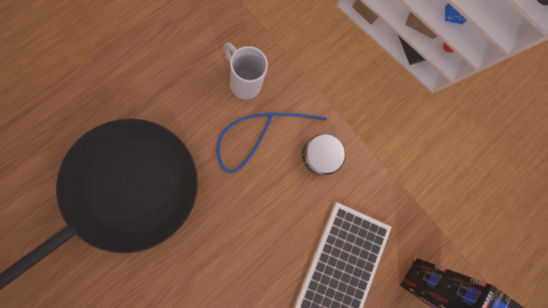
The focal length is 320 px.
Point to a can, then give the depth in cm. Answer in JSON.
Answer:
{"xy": [323, 154], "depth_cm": 63.5}

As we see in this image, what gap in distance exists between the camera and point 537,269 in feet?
5.584

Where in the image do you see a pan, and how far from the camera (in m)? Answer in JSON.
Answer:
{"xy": [120, 190], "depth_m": 0.601}

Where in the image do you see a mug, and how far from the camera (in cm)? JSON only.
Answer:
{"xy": [246, 69], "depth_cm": 66.0}

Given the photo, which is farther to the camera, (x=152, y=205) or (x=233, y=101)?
(x=233, y=101)

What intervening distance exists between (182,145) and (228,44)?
204 mm

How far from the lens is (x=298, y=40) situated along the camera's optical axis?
165.1cm

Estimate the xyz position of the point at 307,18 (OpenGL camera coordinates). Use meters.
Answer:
(0.179, 0.715, -1.673)

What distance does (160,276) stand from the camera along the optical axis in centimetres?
59.8

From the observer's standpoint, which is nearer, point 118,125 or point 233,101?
point 118,125

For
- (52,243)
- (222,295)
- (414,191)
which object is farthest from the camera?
(414,191)

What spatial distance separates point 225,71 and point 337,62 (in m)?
1.141

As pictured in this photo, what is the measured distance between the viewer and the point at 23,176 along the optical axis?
1.914ft

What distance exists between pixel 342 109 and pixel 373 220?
106.6 centimetres

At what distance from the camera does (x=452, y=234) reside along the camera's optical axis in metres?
1.653

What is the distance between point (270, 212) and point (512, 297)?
1741mm

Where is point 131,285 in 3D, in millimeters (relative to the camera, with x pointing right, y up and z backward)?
(-264, -245, -589)

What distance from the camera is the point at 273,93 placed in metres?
0.670

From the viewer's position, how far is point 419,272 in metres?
0.634

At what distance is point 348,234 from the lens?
2.116 ft
